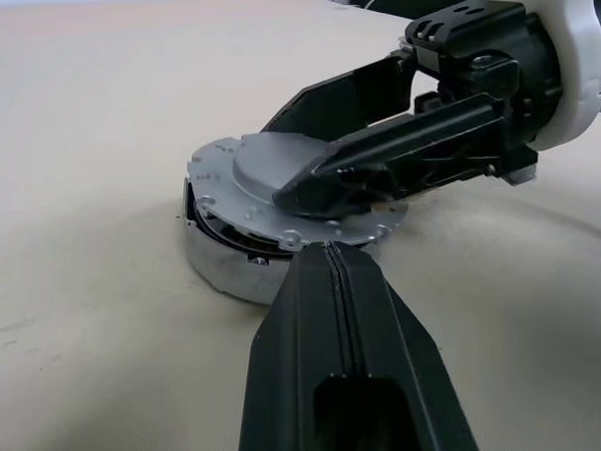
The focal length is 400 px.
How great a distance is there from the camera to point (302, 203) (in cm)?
13.4

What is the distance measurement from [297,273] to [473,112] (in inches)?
3.40

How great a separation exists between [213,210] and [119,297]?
53 millimetres

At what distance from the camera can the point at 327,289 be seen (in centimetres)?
6.9

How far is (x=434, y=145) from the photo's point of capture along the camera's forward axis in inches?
4.82

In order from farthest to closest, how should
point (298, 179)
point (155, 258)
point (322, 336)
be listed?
point (155, 258) → point (298, 179) → point (322, 336)

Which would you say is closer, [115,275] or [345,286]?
[345,286]

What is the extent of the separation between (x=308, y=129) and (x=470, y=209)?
120 millimetres

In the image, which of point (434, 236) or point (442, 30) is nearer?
point (442, 30)

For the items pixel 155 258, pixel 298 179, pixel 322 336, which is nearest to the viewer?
pixel 322 336

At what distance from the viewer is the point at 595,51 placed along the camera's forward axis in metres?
0.13

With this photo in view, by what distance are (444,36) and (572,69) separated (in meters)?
0.04

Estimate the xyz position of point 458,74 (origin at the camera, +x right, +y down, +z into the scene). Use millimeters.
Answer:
(56, -53, 138)

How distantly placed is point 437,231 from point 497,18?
11.3 cm

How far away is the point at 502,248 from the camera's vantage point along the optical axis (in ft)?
0.70

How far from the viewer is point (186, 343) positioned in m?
0.14

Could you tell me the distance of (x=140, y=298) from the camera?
0.15 meters

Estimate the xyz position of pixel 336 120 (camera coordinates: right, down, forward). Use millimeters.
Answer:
(17, -48, 182)

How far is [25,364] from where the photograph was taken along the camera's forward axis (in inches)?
4.96

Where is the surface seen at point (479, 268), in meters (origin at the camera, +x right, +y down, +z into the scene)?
(0.090, 0.022, 0.199)

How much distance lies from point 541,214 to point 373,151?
0.17 metres

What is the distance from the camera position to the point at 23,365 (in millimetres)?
126

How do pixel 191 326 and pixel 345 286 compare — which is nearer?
pixel 345 286
